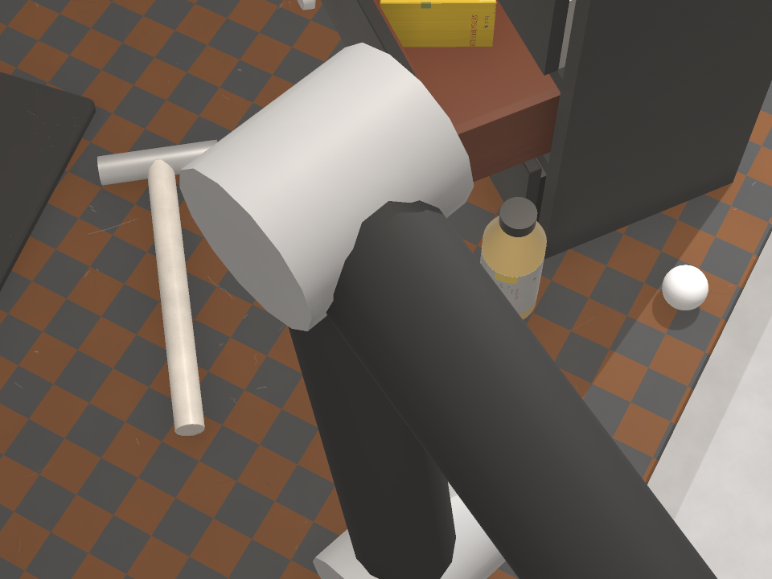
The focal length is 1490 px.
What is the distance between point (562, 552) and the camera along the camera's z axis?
65.3cm

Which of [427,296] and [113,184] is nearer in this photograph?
[427,296]

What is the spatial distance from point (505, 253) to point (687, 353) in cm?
20.3

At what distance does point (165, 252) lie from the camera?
1.316 metres

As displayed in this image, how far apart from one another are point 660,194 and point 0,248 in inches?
23.31

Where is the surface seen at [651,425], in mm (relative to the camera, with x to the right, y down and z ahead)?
(226, 115, 1264)

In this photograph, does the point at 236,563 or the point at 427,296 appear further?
the point at 236,563

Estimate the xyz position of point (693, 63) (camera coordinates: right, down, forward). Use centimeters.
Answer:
(23.7, -17.5, 115.0)

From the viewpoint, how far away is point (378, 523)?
95.1cm

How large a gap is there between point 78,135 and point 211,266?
18.7 cm

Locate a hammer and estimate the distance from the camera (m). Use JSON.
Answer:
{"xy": [169, 266], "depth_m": 1.309}

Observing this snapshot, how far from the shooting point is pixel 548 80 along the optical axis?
1261 millimetres

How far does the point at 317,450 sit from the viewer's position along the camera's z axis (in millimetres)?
1255

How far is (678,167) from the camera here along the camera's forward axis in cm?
129.7

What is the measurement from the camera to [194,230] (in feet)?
4.445

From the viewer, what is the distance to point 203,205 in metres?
0.703

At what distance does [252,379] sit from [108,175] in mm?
239

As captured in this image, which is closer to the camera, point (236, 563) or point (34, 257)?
point (236, 563)
